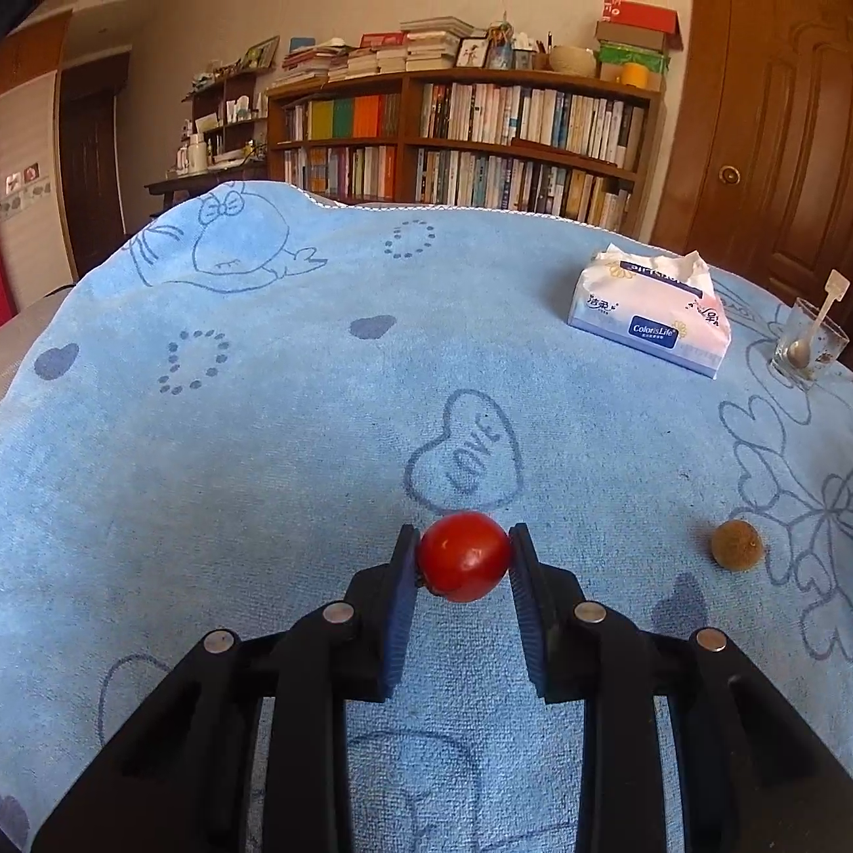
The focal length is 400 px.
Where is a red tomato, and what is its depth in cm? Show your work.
Pixel: (466, 552)
Endpoints: (422, 574), (508, 538)
Size in the image = sqrt((508 - 422)**2 + (574 - 538)**2) = 93 px
Physical size ~ 2.7 cm
Distance = focal length * physical size / size in the image = 400 * 2.7 / 93 = 11.6 cm
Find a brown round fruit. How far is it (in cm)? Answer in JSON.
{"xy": [735, 543], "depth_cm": 15.2}
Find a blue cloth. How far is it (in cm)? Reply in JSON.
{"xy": [272, 383], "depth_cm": 21.5}
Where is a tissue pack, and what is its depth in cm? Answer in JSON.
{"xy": [659, 306], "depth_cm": 26.2}
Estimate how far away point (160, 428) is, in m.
0.18
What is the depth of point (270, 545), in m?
0.15
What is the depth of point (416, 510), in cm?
17.2
